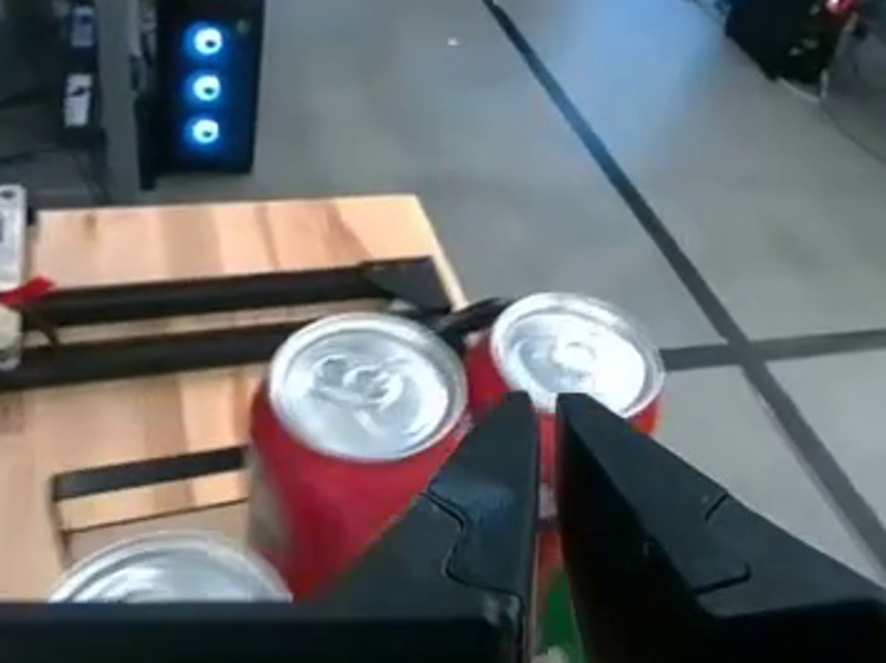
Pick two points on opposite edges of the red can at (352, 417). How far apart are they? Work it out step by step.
Real size ~ 7.6 cm
Edge pixels: (248, 526), (432, 335)
Size in pixels = sqrt((432 - 248)**2 + (526 - 335)**2) = 265 px
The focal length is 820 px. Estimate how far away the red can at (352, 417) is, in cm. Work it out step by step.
Distance from the camera = focal length * real size / size in pixels = 820 * 7.6 / 265 = 23.5 cm
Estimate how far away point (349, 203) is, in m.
0.73
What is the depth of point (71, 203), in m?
1.70
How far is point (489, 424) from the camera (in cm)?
9.4
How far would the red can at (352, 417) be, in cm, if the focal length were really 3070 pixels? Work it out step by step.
Distance from the camera = focal length * real size / size in pixels = 3070 * 7.6 / 265 = 88.0 cm
